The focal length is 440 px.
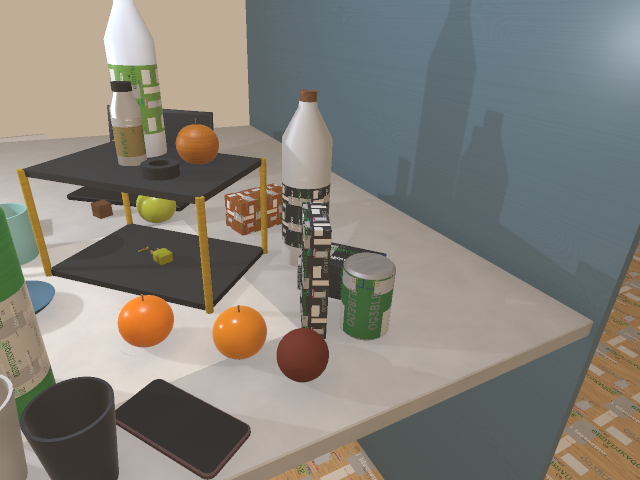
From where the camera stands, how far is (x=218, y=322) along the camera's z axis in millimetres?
573

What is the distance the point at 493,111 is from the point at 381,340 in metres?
0.47

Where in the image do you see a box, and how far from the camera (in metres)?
[249,209], 0.922 metres

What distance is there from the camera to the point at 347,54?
117.6cm

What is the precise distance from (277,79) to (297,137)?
0.97 metres

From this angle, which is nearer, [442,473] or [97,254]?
[97,254]

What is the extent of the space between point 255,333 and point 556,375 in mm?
562

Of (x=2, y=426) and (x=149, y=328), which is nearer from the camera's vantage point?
(x=2, y=426)

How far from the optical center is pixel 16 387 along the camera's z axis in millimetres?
466

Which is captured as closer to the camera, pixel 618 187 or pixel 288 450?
pixel 288 450

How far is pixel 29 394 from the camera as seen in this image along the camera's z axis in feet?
1.58

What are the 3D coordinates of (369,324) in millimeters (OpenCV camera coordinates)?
(70, 120, 622)

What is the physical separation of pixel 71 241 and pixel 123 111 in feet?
1.14

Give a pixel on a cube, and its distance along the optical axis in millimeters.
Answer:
(101, 209), 980 millimeters

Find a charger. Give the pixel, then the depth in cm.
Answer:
(162, 256), 78.0 cm

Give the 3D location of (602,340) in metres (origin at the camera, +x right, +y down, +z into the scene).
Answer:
(1.364, 0.485, 2.121)

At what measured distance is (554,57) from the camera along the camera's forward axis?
682 millimetres

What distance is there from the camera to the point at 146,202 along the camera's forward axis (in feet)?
3.05

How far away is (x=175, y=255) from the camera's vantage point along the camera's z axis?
824 mm

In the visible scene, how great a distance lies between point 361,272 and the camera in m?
0.60
